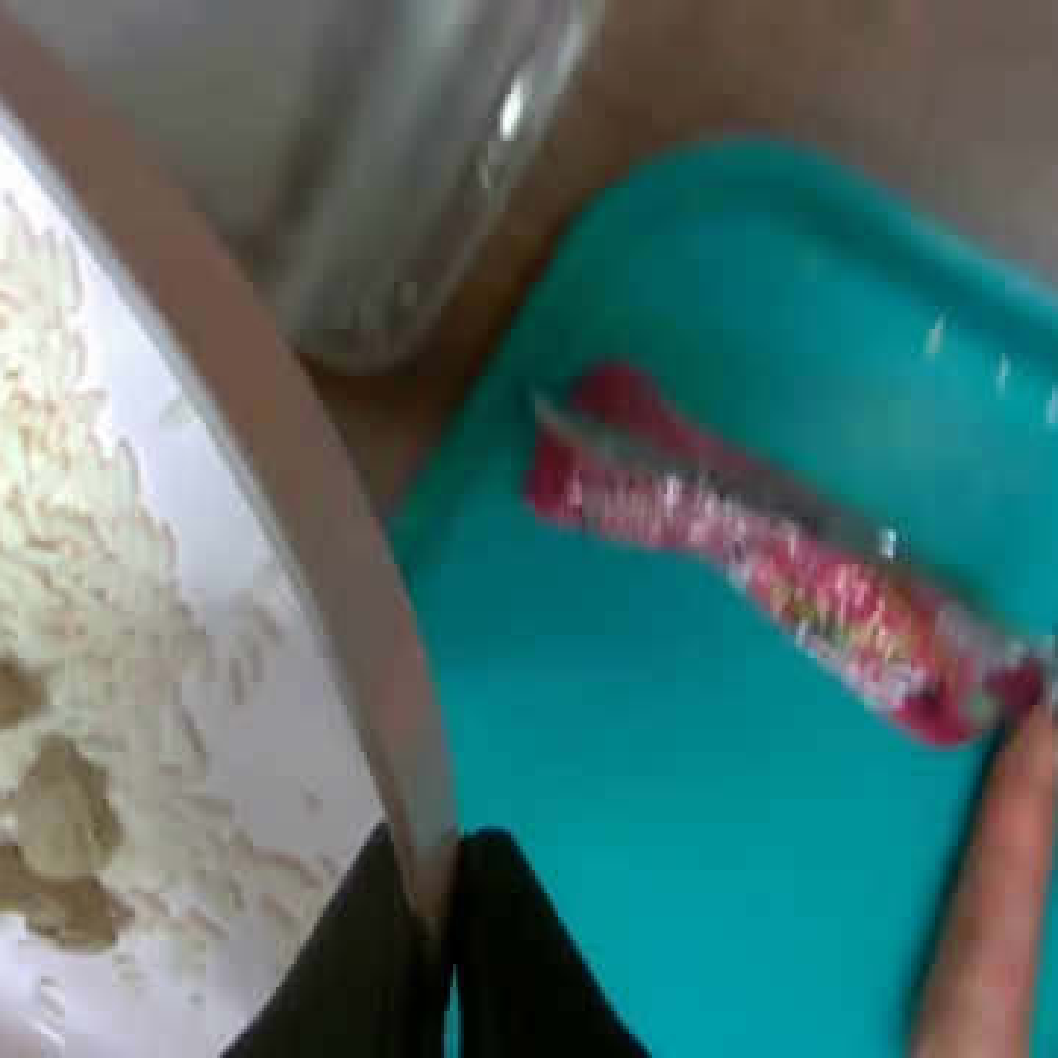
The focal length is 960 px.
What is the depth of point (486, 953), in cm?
6.8
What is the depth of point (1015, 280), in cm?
22.0
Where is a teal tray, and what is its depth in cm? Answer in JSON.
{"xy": [739, 821], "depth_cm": 27.8}
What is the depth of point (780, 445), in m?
0.253
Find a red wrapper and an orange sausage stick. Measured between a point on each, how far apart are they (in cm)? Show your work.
Red wrapper: pixel (941, 671), depth ~ 24.0 cm
Orange sausage stick: pixel (980, 983), depth ~ 25.0 cm
Difference in the image plane ~ 8.5 cm
Depth difference = 25.0 - 24.0 = 1.0 cm
Straight-line distance = sqrt(difference in the image plane**2 + depth difference**2) = sqrt(8.5**2 + 1.0**2) = 8.6 cm
